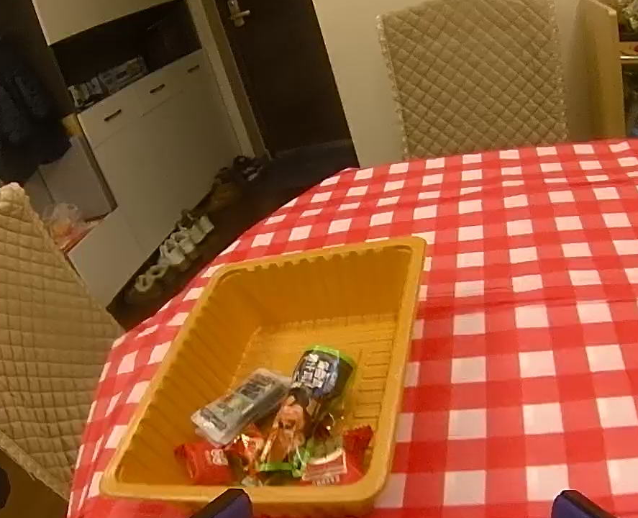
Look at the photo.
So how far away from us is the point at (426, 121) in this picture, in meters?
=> around 1.33 meters
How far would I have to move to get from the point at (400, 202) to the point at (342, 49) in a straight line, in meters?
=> around 1.01 meters
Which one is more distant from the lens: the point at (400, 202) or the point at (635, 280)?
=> the point at (400, 202)
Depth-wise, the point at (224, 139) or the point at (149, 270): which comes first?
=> the point at (149, 270)
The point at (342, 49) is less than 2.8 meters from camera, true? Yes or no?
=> yes
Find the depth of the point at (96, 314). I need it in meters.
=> around 1.12 meters
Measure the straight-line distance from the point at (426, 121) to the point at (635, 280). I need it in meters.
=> around 0.97 meters
